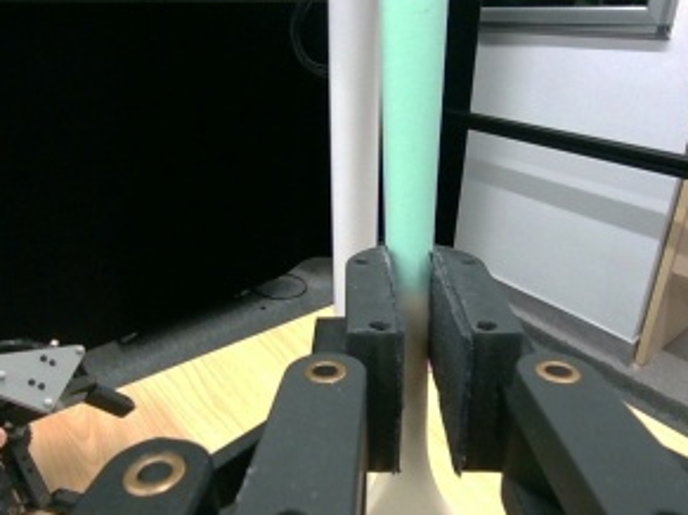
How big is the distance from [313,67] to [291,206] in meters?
0.48

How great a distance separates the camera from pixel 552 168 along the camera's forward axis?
5.177ft

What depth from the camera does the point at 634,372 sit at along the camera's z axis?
1527 millimetres

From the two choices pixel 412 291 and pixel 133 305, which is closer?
pixel 412 291

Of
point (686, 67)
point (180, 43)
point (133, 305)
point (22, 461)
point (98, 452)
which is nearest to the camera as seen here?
point (22, 461)

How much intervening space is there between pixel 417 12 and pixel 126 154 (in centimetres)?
148.8

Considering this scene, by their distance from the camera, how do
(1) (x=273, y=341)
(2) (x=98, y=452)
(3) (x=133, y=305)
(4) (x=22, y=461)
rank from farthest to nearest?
(3) (x=133, y=305) > (1) (x=273, y=341) > (2) (x=98, y=452) > (4) (x=22, y=461)

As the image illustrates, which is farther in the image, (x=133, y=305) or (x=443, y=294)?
(x=133, y=305)

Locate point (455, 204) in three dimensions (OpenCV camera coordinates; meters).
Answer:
(0.386, -0.184, 1.764)

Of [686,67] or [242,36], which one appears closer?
[686,67]

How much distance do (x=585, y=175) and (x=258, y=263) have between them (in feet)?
3.61

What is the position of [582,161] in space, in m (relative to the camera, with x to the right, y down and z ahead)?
(0.706, -0.283, 1.483)

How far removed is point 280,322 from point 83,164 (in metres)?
0.76

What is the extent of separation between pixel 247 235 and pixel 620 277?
3.905 ft

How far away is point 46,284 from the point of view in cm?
142.9

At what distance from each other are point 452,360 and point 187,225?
161.6cm

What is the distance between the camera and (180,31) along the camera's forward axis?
4.547 feet

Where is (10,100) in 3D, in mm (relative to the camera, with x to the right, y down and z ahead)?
(-772, -365, 1219)

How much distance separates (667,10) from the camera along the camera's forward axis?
3.912ft

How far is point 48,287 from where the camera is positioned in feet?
4.70

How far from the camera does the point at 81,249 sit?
1448mm

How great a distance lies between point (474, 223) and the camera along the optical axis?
6.275 ft

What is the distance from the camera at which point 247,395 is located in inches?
22.44
